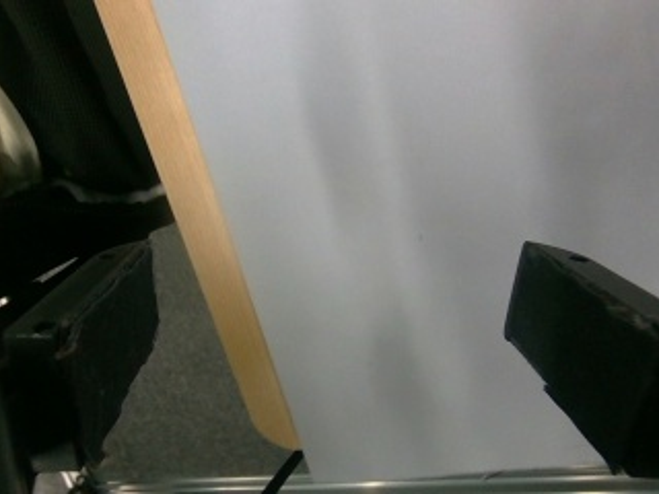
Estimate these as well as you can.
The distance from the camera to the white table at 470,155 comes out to 173 mm.
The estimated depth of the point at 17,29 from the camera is 225 mm.
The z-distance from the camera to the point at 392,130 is 173 mm.
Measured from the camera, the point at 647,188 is 171 mm away.
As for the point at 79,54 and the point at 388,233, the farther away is the point at 79,54.
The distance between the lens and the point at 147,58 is 172 mm.
